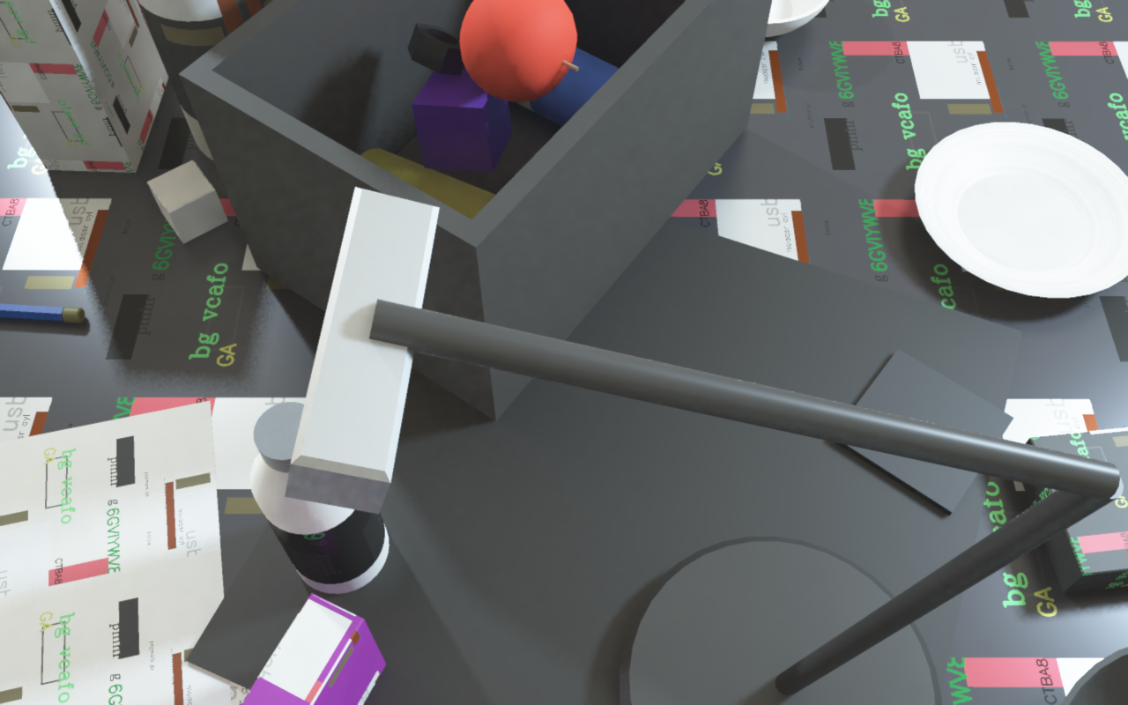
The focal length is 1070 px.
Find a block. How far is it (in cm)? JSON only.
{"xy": [460, 124], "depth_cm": 64.3}
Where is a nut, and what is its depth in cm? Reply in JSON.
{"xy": [436, 49], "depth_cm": 64.3}
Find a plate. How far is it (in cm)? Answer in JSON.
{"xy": [1027, 209], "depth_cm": 73.5}
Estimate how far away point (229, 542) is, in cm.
61.0
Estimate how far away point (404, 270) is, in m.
0.301
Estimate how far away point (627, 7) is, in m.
0.750
